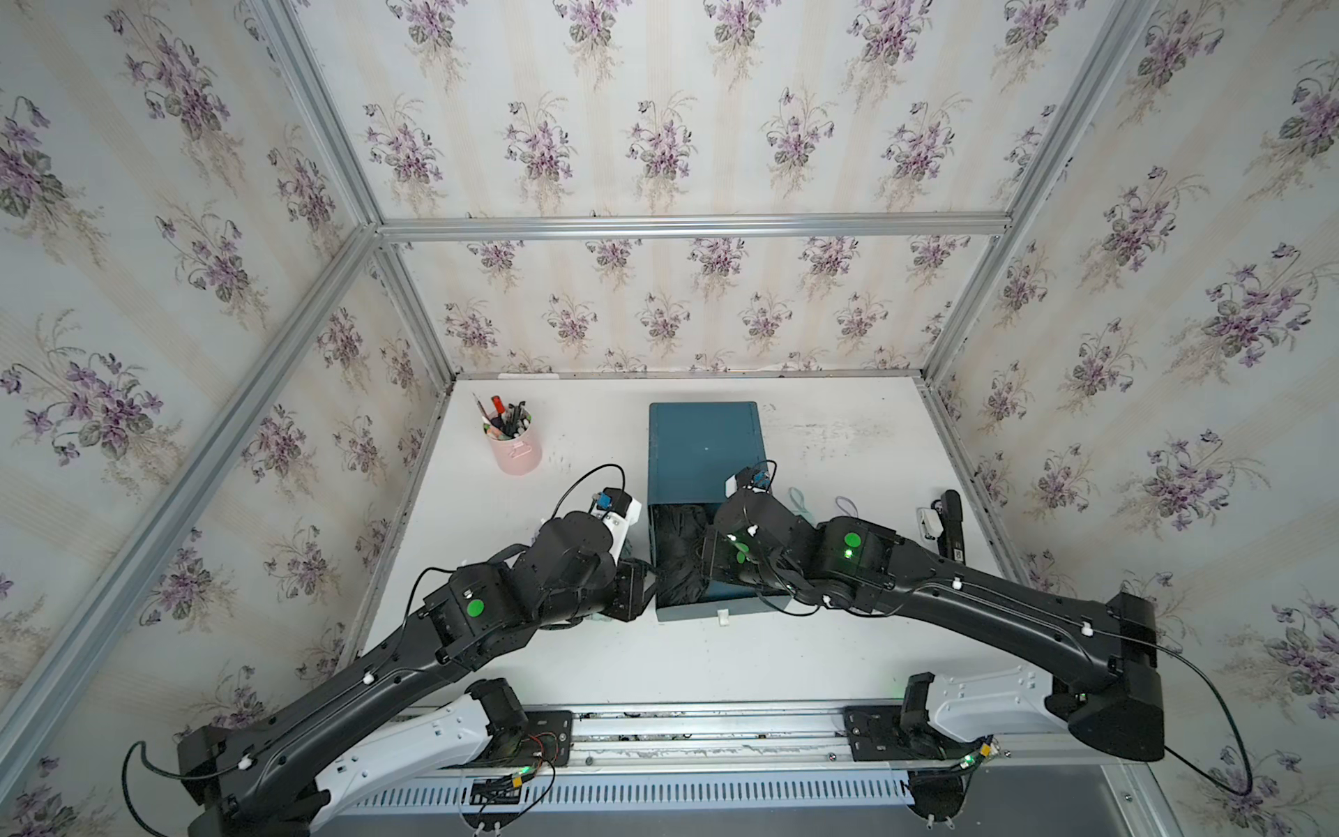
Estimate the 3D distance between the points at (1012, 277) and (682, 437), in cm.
74.7
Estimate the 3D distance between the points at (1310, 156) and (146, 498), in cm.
134.3
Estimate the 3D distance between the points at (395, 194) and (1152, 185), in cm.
121.2
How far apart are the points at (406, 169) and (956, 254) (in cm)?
106.2
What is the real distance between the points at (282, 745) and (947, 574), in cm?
57.1
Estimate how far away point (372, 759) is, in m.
0.515
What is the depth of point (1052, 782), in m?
0.722
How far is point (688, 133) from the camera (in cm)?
87.6
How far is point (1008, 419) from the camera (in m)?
1.033
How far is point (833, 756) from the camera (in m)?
0.734
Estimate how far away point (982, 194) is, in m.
0.952
